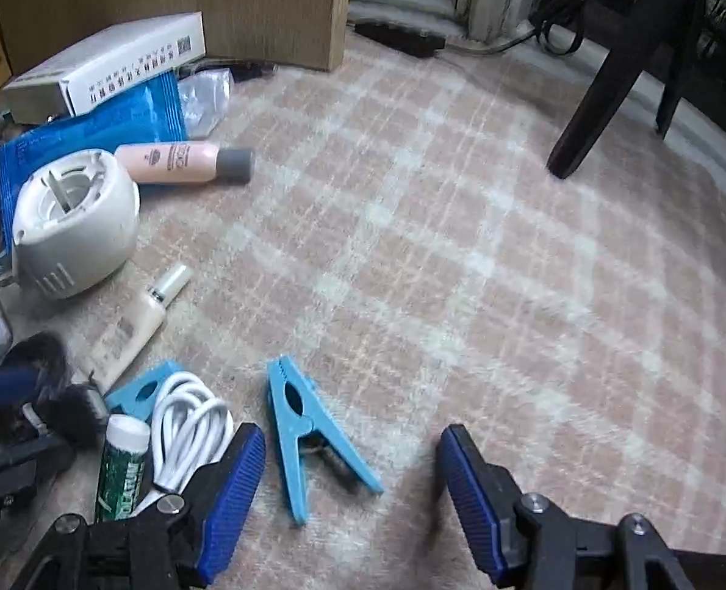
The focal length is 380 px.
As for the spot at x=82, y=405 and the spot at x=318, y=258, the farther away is the spot at x=318, y=258.
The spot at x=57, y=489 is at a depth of four inches.
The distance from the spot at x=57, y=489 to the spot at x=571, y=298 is nine inches.
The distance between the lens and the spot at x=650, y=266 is six inches.
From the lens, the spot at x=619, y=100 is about five inches away.
